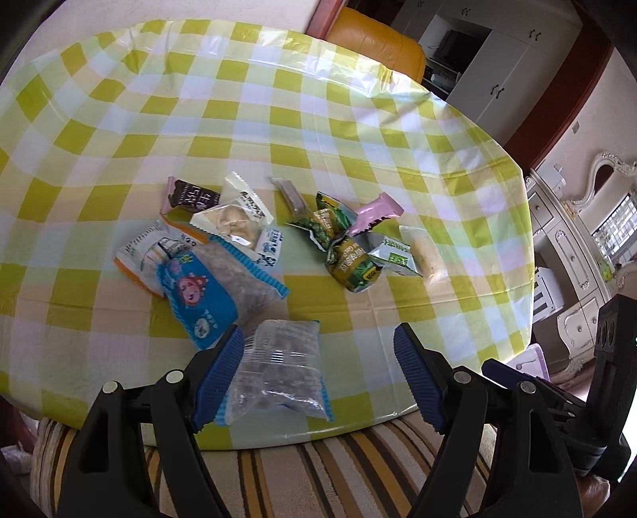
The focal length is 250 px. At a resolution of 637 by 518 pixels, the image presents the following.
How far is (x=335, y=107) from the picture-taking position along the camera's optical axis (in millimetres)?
425

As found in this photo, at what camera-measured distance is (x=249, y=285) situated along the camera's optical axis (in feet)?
0.539

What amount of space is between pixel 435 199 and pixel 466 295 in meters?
0.192

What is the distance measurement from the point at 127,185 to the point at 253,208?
0.166 metres

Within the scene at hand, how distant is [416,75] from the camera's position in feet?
3.612

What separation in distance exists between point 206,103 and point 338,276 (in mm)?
368

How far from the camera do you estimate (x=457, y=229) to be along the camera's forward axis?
38.4cm

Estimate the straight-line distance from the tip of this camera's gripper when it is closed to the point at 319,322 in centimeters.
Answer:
7.5

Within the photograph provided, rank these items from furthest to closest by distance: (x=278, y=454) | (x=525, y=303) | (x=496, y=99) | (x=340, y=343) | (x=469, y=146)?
1. (x=496, y=99)
2. (x=469, y=146)
3. (x=525, y=303)
4. (x=340, y=343)
5. (x=278, y=454)

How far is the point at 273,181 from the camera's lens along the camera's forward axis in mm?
277

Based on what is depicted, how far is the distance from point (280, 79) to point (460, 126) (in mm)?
420

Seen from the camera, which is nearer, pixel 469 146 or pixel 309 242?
pixel 309 242

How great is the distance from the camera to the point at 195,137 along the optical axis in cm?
28.1

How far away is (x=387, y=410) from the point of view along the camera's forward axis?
180 millimetres

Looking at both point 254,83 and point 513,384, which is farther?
point 254,83

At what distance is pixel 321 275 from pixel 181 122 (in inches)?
12.45

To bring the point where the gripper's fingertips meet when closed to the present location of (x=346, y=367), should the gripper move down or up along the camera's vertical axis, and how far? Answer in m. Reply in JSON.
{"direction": "down", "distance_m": 0.050}

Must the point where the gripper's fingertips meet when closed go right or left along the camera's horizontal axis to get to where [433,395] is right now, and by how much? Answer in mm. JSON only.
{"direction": "right", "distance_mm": 39}

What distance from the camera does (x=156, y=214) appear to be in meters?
0.201

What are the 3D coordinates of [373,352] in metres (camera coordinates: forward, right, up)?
(0.206, 0.048, -0.078)

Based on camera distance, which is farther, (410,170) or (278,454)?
(410,170)

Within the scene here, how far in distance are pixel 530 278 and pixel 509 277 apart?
0.156 ft

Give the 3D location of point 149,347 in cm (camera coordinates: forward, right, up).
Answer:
(14.1, -12.5, -6.1)

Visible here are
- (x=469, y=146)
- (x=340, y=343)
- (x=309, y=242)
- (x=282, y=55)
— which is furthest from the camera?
(x=469, y=146)

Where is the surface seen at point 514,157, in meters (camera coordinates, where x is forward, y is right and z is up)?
(1.126, 1.300, 0.712)

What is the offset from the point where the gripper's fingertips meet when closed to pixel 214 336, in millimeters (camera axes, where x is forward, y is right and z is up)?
(0, -61, -7)

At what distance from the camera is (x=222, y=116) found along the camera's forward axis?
0.322m
